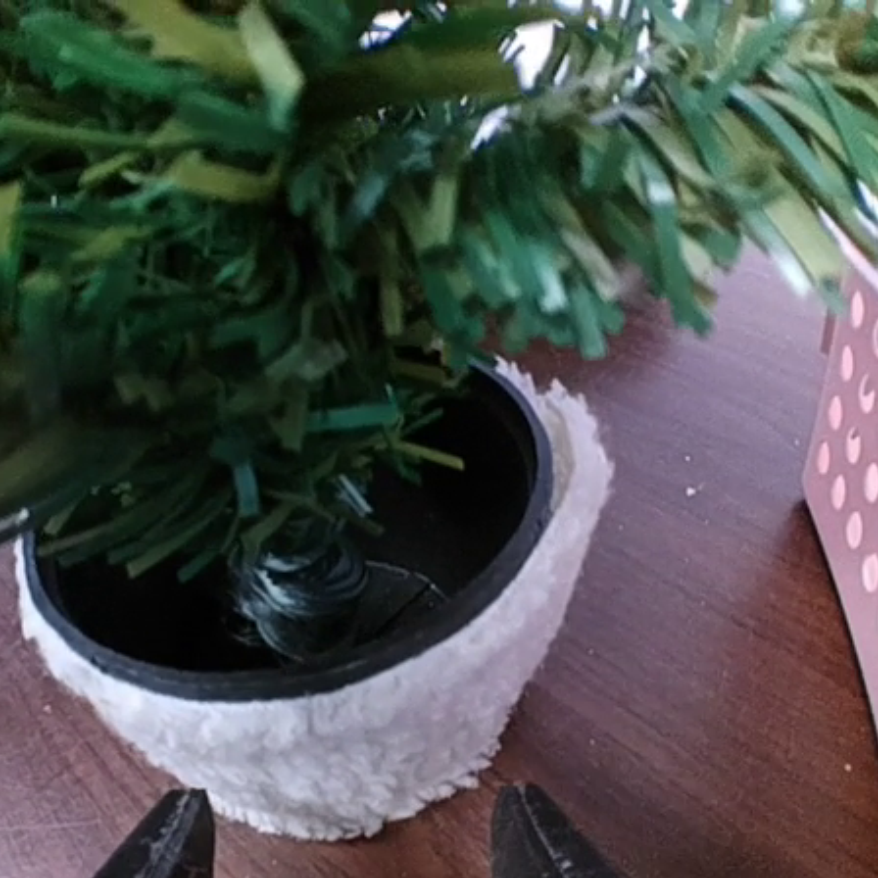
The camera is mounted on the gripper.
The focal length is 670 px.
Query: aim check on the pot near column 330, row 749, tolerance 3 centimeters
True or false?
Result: True.
